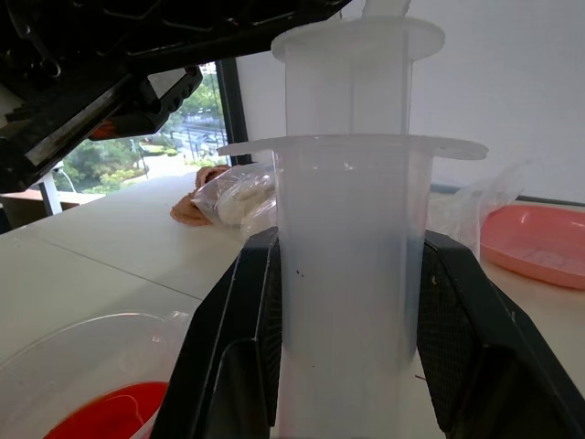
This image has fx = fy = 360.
**Question:** Give the range difference of the surface at [91, 253] relative to the surface at [391, 44].
**Answer:** Approximately 17.4 in

**Question:** Report the point-to-point distance between the syringe at [353, 274] and the surface at [391, 44].
**Answer:** Approximately 1.9 in

**Question:** So how far away from us is the syringe at [353, 274] in this picture?
**Answer:** Approximately 3.1 in

